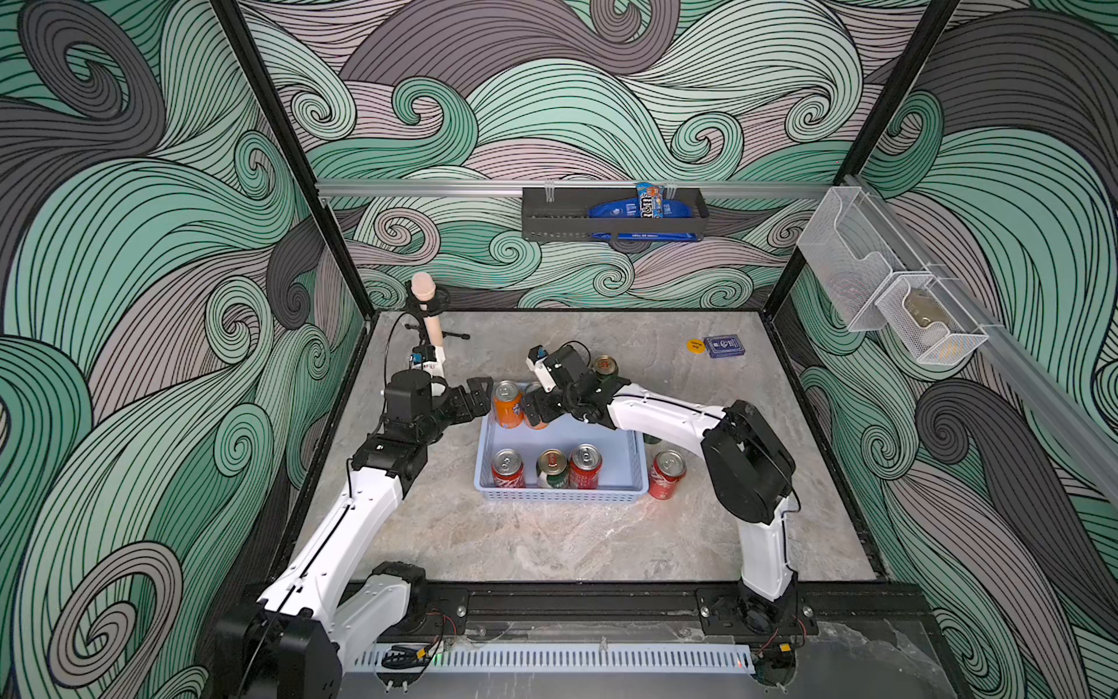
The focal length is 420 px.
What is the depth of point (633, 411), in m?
0.64
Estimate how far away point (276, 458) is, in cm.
87.0
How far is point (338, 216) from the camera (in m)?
1.05
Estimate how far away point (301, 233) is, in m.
0.96
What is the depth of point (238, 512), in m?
0.76
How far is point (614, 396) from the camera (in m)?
0.67
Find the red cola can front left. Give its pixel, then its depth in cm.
(508, 465), 80.9 cm
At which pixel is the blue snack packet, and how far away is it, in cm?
(651, 201), 91.9 cm
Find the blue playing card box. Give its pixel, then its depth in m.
(728, 345), 1.133 m
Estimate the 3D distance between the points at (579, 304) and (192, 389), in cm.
91.4
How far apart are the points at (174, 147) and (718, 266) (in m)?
1.16
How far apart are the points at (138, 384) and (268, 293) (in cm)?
31.1
